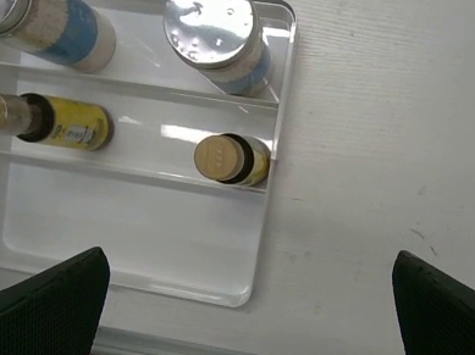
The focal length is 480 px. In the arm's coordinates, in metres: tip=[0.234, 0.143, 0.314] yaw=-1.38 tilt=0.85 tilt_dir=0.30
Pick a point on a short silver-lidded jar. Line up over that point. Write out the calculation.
Short silver-lidded jar: at (213, 25)
Going straight down, the gripper lands at: (301, 211)
Offset right in the picture ≈ -0.048 m
Offset up in the picture ≈ 0.122 m
Picture right, in the arm's axes = (cos(yaw), sin(yaw)) = (cos(-1.38), sin(-1.38)) = (0.190, -0.982)
Picture up, in the arm's axes = (-sin(yaw), cos(yaw)) = (0.982, 0.190)
Move = offset right * picture right + offset up * picture up = -0.048 * (0.190, -0.982) + 0.122 * (0.982, 0.190) = (0.111, 0.070) m
Target = tip + move = (0.234, 0.143) + (0.111, 0.070) = (0.345, 0.213) m
Length of the move = sqrt(0.111^2 + 0.070^2) = 0.131 m
Lined up already (within 0.02 m)? 0.131 >= 0.02, so no
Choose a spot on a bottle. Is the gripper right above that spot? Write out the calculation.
Bottle: at (31, 116)
Going straight down, the gripper lands at: (301, 211)
Offset right in the picture ≈ -0.186 m
Offset up in the picture ≈ 0.072 m
Picture right, in the arm's axes = (cos(yaw), sin(yaw)) = (cos(-1.38), sin(-1.38)) = (0.190, -0.982)
Picture up, in the arm's axes = (-sin(yaw), cos(yaw)) = (0.982, 0.190)
Move = offset right * picture right + offset up * picture up = -0.186 * (0.190, -0.982) + 0.072 * (0.982, 0.190) = (0.035, 0.196) m
Target = tip + move = (0.234, 0.143) + (0.035, 0.196) = (0.269, 0.339) m
Length of the move = sqrt(0.035^2 + 0.196^2) = 0.199 m
Lined up (within 0.02 m)? 0.199 >= 0.02, so no
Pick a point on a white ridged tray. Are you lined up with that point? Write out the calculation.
White ridged tray: at (177, 232)
Going straight down, the gripper lands at: (301, 211)
Offset right in the picture ≈ -0.118 m
Offset up in the picture ≈ -0.022 m
Picture right, in the arm's axes = (cos(yaw), sin(yaw)) = (cos(-1.38), sin(-1.38)) = (0.190, -0.982)
Picture up, in the arm's axes = (-sin(yaw), cos(yaw)) = (0.982, 0.190)
Move = offset right * picture right + offset up * picture up = -0.118 * (0.190, -0.982) + (-0.022) * (0.982, 0.190) = (-0.044, 0.112) m
Target = tip + move = (0.234, 0.143) + (-0.044, 0.112) = (0.190, 0.255) m
Length of the move = sqrt((-0.044)^2 + 0.112^2) = 0.120 m
Lined up (within 0.02 m)? 0.120 >= 0.02, so no
